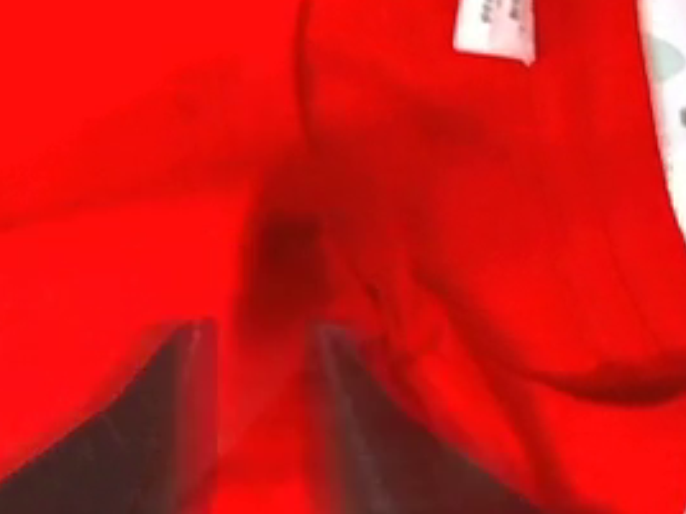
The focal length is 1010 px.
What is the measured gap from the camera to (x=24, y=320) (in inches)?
9.93

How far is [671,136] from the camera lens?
0.736 ft

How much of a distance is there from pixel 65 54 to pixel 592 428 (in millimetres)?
151

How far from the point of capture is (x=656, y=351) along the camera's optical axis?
0.770 ft

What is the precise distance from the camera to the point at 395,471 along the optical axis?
90 millimetres

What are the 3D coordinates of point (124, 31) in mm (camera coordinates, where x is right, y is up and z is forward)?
(-51, 53, 230)

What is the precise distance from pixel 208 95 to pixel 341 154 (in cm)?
3.4

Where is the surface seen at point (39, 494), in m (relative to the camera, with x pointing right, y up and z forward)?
(-0.025, -0.020, 0.082)

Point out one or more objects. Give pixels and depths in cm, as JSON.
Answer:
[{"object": "collar", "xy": [551, 182], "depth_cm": 22.8}]

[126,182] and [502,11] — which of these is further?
[126,182]

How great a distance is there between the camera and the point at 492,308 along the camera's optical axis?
0.24 m

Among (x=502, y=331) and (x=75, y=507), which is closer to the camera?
(x=75, y=507)

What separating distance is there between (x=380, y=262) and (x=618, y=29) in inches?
2.87

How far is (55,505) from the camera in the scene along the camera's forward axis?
0.08 m

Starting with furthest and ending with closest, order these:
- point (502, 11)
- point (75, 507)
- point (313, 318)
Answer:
point (313, 318) > point (502, 11) > point (75, 507)

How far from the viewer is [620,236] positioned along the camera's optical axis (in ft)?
0.75

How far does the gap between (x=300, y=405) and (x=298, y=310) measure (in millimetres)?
26

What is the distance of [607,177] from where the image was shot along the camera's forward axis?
0.23 metres
